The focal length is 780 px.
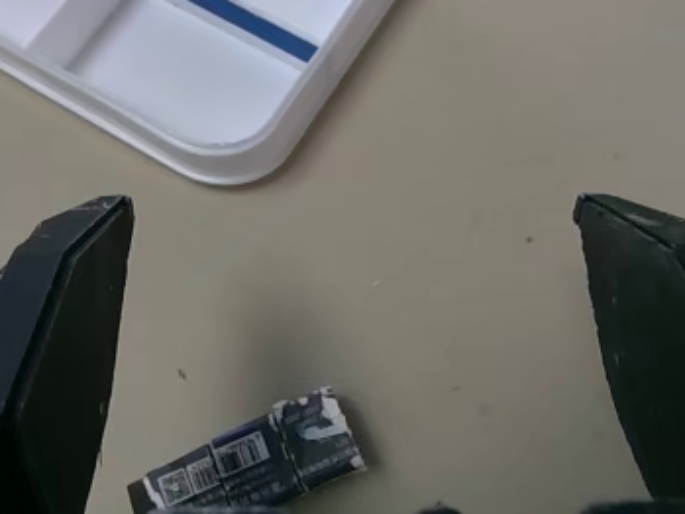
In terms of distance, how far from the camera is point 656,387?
9.7 cm

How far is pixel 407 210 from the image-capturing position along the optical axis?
16.8 cm

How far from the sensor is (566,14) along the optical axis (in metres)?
0.18

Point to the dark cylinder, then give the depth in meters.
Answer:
(246, 454), 0.143 meters

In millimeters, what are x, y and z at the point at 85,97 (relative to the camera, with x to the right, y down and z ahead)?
(-57, -35, 167)

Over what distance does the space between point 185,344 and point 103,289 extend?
0.190ft

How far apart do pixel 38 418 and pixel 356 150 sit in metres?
0.11

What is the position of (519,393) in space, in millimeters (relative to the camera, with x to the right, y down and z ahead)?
(34, 26, 156)

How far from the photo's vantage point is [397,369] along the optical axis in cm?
15.8

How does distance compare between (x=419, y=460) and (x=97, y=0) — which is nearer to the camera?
(x=419, y=460)

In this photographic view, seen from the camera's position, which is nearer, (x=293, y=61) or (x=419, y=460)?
(x=419, y=460)

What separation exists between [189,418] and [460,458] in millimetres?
53

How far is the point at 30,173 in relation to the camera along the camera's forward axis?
17.2cm

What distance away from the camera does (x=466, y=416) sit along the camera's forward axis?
0.15 metres

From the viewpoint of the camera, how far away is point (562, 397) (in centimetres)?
15.6

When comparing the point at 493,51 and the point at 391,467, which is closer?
the point at 391,467

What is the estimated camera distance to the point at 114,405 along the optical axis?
0.16m

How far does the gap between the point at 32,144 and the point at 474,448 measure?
11.7 centimetres
